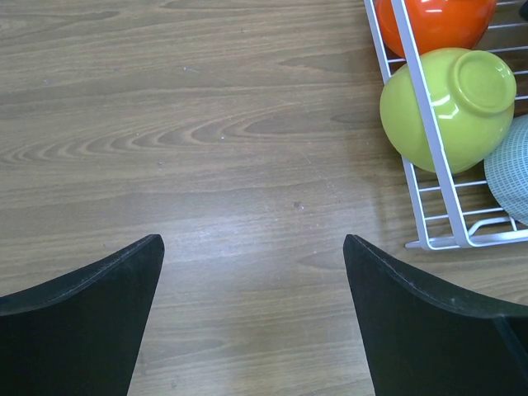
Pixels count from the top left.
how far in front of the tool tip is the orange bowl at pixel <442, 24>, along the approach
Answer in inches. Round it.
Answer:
Roughly 9 inches.
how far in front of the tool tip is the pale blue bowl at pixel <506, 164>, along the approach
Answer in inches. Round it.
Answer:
Roughly 5 inches.
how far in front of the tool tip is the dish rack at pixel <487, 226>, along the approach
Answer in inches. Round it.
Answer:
Roughly 4 inches.
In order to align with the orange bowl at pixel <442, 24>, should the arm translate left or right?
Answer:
Right.
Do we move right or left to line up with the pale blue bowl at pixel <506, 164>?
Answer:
Right.
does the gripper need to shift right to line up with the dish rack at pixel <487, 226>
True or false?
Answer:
True.
